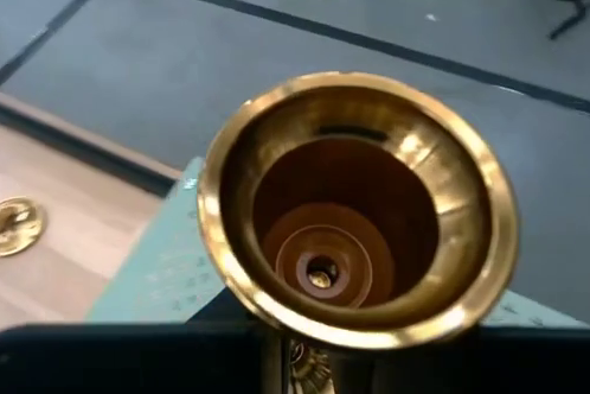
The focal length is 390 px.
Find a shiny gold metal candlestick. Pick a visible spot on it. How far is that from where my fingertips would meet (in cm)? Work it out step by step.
Where the fingertips would meet: pixel (307, 246), depth ≈ 10.9 cm
Shiny gold metal candlestick: pixel (358, 217), depth ≈ 9.2 cm
Forward = object depth - fingertip depth = 9.2 - 10.9 = -1.7 cm
Right of the fingertips ≈ 1.1 cm
Down from the fingertips ≈ -1.0 cm
Total distance = sqrt(forward^2 + right^2 + down^2) = sqrt((-1.7)^2 + 1.1^2 + (-1.0)^2) = 2.3 cm
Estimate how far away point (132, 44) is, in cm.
172.8
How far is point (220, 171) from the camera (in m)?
0.07
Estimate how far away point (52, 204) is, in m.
0.42
